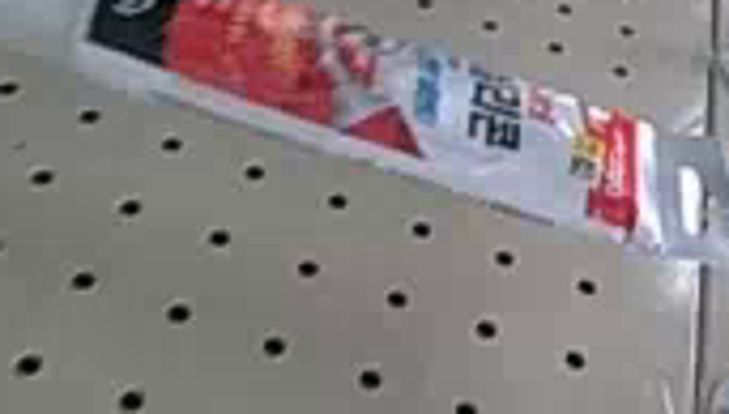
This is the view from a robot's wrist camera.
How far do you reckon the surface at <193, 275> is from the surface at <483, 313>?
9 centimetres
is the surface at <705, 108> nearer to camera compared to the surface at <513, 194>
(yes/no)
No
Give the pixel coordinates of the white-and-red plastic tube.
<364, 87>
